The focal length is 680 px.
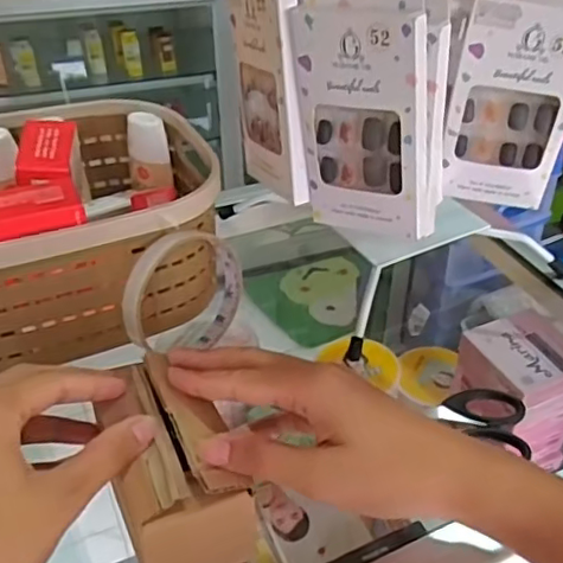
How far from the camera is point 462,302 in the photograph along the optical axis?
69.1 centimetres

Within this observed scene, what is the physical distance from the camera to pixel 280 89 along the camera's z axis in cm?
37.8

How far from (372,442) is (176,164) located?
0.982 feet

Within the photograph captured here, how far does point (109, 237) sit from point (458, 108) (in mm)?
209

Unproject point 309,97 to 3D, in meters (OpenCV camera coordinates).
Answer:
(0.016, -0.098, 0.372)

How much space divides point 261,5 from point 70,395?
0.728 feet

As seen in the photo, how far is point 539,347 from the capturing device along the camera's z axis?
1.695ft

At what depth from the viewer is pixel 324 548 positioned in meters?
0.529

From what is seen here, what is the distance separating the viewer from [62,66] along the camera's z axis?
2638 millimetres

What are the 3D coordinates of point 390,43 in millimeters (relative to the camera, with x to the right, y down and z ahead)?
(53, -114, 332)

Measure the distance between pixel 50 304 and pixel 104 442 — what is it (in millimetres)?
133

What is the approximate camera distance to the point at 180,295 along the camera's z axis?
0.444 metres

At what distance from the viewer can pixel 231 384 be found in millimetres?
317

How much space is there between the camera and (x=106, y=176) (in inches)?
20.75

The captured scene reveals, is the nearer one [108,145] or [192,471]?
[192,471]

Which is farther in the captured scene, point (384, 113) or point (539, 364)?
point (539, 364)

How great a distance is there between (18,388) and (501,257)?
0.386 m

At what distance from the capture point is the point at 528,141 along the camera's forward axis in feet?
1.297

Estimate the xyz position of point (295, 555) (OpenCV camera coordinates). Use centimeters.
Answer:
(1.1, 21.9, 53.2)

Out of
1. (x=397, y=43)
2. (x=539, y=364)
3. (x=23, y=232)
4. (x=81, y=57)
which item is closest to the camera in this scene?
(x=397, y=43)

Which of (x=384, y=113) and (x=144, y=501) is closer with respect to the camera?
(x=144, y=501)

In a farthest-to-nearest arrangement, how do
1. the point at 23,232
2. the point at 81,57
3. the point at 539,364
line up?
the point at 81,57 → the point at 539,364 → the point at 23,232

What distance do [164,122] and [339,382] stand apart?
0.894ft
